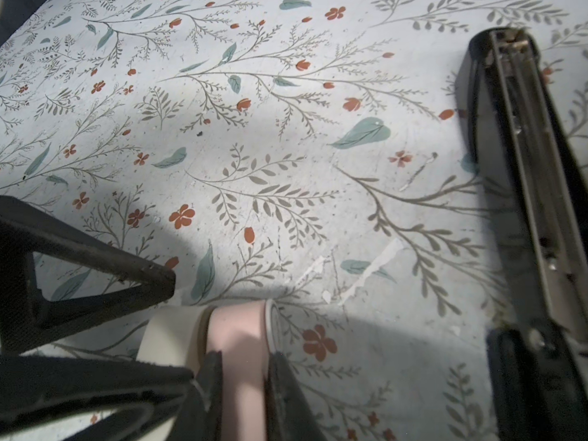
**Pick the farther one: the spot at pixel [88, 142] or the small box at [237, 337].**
The spot at pixel [88, 142] is deeper.

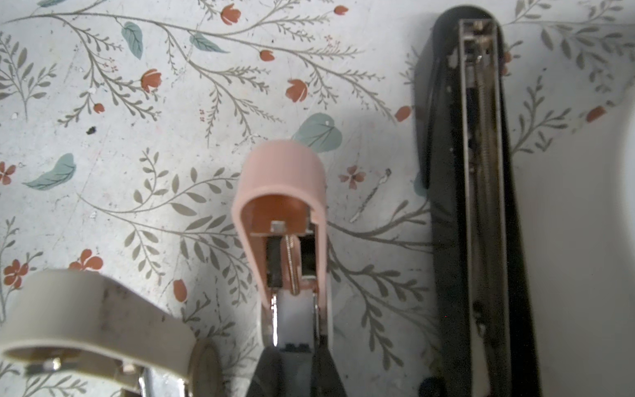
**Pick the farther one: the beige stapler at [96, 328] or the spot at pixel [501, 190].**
The spot at pixel [501, 190] is deeper.

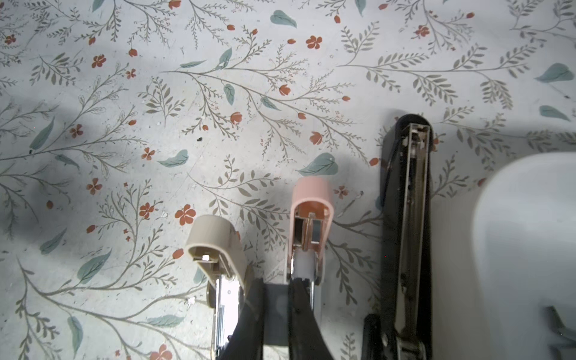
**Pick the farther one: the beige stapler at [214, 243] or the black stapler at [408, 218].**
The black stapler is deeper.

